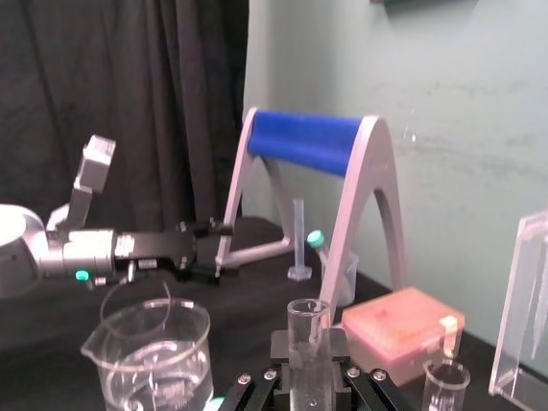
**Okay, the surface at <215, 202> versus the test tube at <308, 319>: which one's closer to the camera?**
test tube at <308, 319>

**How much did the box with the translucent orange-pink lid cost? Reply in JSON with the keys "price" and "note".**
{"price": null, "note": "The photo can't show what the box cost."}

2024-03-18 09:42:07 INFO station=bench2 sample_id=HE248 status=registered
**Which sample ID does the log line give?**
HE248

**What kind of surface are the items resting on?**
They are resting on a table covered with a black cloth.

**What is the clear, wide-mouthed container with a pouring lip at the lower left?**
It is a glass beaker with some clear liquid in it.

